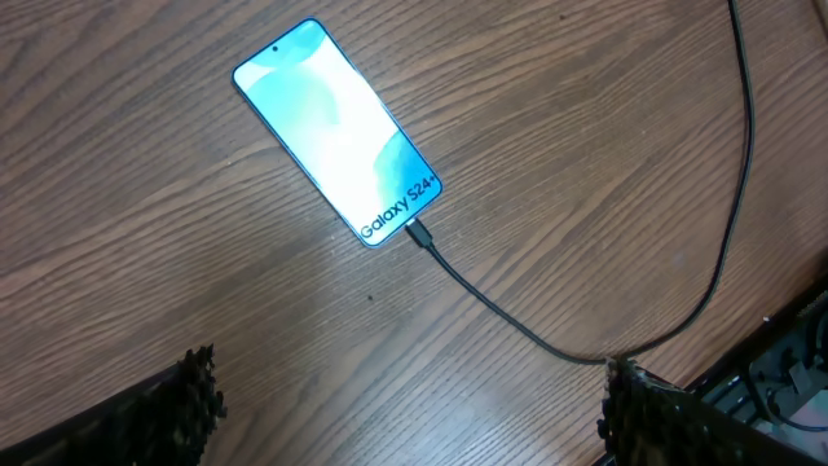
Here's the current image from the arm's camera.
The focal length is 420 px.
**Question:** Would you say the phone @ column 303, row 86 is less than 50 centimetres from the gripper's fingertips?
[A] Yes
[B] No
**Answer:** [A]

